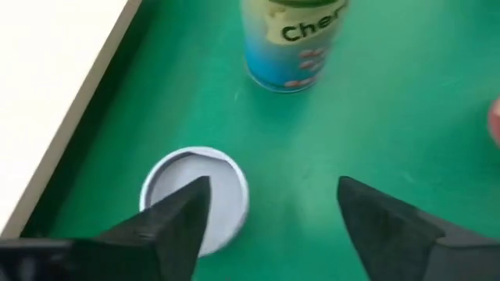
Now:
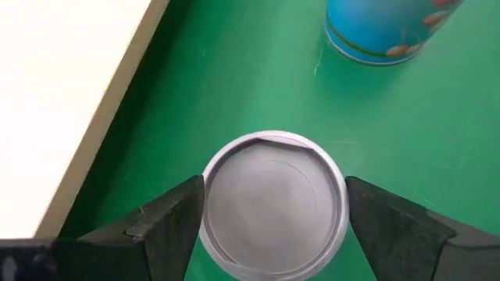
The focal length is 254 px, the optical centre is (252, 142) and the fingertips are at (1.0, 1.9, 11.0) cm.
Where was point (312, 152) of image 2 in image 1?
[227, 162]
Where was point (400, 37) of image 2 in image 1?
[289, 76]
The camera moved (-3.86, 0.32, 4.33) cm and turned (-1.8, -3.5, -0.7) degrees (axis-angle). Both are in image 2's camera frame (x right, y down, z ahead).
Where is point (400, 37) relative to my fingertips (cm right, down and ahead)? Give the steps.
In image 1: (289, 76)
Lens distortion: small
Corrected for the turn = (289, 76) rotated by (1.8, 3.5, 0.7) degrees = (306, 67)
Shift in x = 306 - 400 = -94 px
Pixels from centre = 306 - 252 = 54 px
Depth = (focal length * move right - pixels from centre * move ahead) / shift = (254 * (-3.86) - 54 * 4.33) / (-94) = (-980.44 - 233.82) / (-94) = -1214.26 / (-94) = 12.9 cm
Right of the camera = (x - centre x) * depth / focal length = (400 - 252) * 12.9 / 254 = 7.5 cm
Down from the camera = (y - centre y) * depth / focal length = (37 - 142) * 12.9 / 254 = -5.3 cm
From the fingertips = (right, down, depth) - fingertips = (7.5, -5.3, 12.9) - (1.0, 1.9, 11.0) = (6.5, -7.2, 1.9) cm
Is that point where the fingertips would close? no
